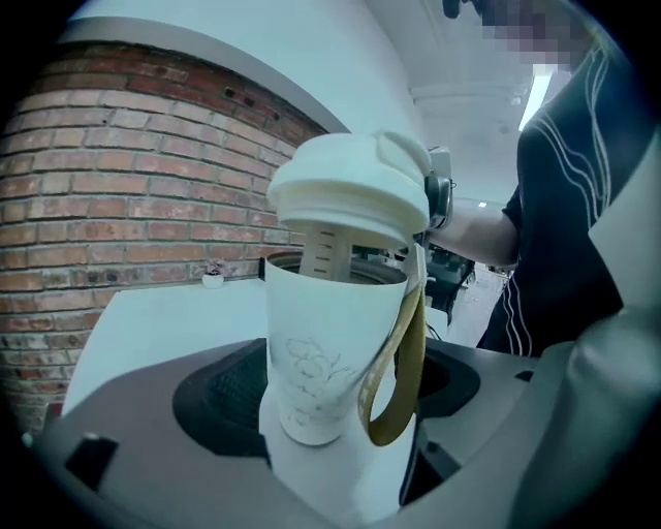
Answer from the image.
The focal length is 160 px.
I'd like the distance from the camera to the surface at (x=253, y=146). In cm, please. Its depth is about 41.7 cm.
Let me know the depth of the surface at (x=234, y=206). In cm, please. Somewhere near 43.0 cm.
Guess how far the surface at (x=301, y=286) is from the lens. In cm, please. Depth: 5.2 cm.
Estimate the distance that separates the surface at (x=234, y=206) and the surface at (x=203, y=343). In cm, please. I'd say 40.4 cm.
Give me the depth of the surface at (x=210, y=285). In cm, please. I'd say 36.5 cm.
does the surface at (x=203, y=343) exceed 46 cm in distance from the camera No
